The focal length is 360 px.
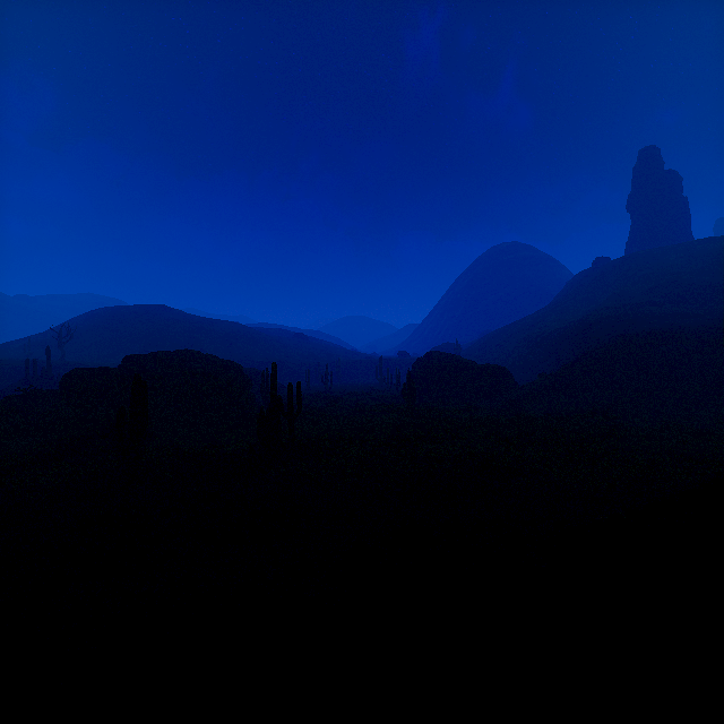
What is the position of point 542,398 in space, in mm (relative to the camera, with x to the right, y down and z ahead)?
(15233, 3104, 30562)

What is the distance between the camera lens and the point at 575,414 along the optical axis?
965 inches

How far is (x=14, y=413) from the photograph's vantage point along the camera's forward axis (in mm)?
21000

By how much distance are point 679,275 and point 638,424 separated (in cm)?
4983

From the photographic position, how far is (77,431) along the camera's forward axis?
54.5 ft

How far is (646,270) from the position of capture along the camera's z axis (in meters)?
61.6

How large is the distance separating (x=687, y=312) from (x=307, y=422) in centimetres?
4929

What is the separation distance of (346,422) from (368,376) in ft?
186

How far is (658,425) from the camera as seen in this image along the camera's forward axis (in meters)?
20.2

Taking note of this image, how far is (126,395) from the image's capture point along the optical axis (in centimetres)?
2233

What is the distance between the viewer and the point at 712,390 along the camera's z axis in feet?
85.5

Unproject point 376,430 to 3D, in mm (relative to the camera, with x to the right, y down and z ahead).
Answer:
(799, 3867, 20453)

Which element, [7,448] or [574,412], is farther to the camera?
[574,412]

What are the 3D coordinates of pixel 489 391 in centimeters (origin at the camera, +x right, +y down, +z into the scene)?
(1222, 288, 3475)

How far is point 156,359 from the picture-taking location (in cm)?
2758

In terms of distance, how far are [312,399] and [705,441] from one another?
29.6m

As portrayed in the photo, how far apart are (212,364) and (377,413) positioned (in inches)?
527

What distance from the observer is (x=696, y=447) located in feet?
50.1

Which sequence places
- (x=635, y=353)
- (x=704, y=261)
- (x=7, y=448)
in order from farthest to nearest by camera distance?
(x=704, y=261) > (x=635, y=353) > (x=7, y=448)

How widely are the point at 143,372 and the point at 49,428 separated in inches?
247

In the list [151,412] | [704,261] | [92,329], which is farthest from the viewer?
[92,329]

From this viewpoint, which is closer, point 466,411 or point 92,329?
point 466,411

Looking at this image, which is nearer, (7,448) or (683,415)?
(7,448)
